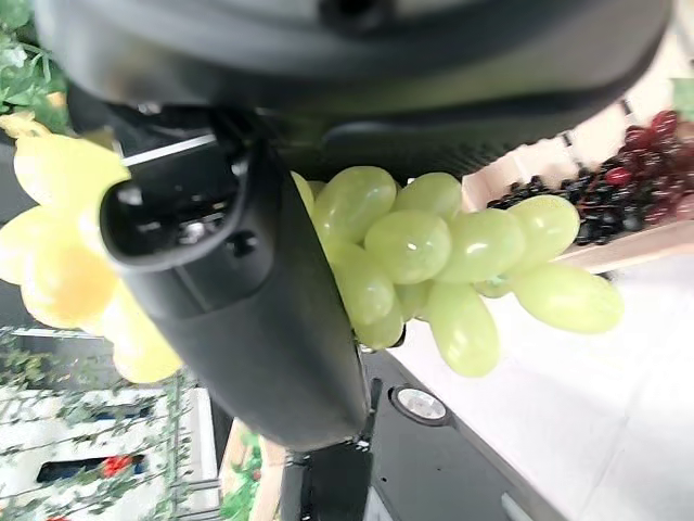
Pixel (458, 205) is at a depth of 10 cm.
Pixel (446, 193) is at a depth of 10 cm.
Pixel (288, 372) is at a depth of 7 cm.
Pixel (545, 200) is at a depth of 11 cm.
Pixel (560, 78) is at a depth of 5 cm.
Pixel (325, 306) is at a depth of 7 cm.
